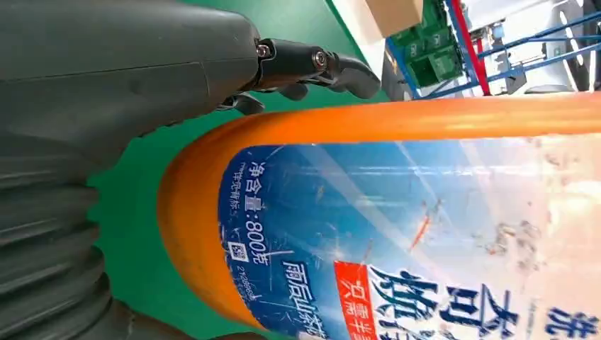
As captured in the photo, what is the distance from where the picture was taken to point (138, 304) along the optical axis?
273 mm

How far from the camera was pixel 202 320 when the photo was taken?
0.32 meters

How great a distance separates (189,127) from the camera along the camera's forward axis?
13.91 inches
